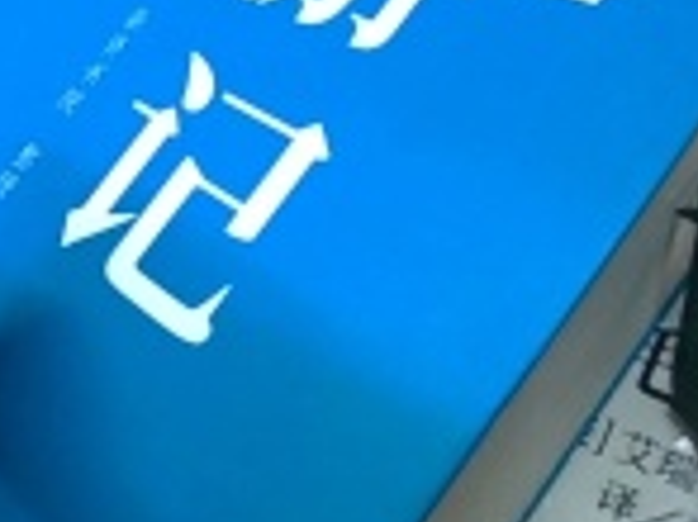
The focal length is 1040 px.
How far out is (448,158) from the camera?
0.084 metres

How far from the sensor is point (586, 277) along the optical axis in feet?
0.256

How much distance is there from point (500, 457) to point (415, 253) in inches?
0.67

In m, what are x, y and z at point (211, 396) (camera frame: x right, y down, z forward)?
(-0.011, 0.011, 0.084)

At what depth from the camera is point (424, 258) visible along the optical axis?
8.2 cm

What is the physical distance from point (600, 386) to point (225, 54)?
0.045 metres

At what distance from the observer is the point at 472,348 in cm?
7.9

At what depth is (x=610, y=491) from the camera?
0.098 meters

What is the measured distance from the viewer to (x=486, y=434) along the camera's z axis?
0.077 metres

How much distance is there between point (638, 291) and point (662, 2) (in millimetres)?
24

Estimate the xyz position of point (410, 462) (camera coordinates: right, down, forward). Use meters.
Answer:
(0.004, 0.014, 0.077)

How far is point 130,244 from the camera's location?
0.298 feet

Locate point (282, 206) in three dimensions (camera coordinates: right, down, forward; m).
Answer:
(-0.006, -0.005, 0.087)

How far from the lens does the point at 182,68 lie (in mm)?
96

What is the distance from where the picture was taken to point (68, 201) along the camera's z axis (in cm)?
9.4

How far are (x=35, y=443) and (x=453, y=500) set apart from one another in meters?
0.035
